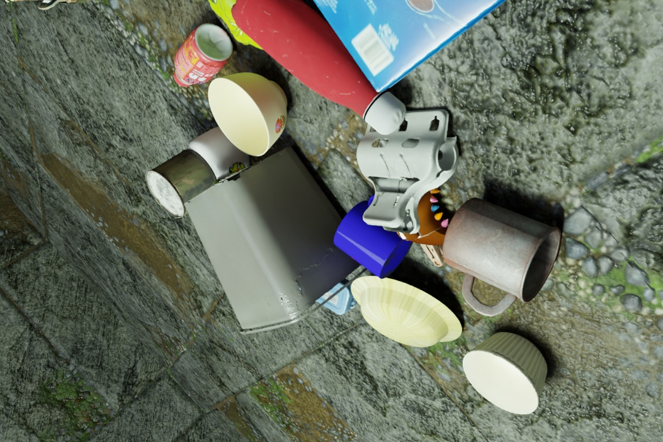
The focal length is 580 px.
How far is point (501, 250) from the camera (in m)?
0.607
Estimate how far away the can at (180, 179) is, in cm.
95.6
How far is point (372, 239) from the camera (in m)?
0.772
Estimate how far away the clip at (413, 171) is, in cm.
69.5
